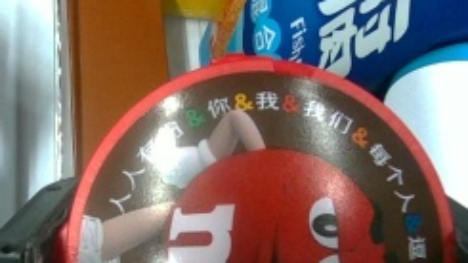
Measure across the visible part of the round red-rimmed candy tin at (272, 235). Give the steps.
True span: about 6.9 cm
Endpoints: (65, 235), (451, 235)
Span in pixels = 451 - 65 = 386 px
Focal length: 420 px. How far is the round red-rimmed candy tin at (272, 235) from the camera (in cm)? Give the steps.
Depth = focal length * true span / span in pixels = 420 * 6.9 / 386 = 7.5 cm
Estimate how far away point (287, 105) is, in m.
0.072
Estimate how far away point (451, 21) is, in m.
0.099
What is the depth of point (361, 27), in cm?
12.6
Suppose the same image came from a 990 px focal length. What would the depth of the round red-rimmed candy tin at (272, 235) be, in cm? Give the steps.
Depth = focal length * true span / span in pixels = 990 * 6.9 / 386 = 17.7 cm
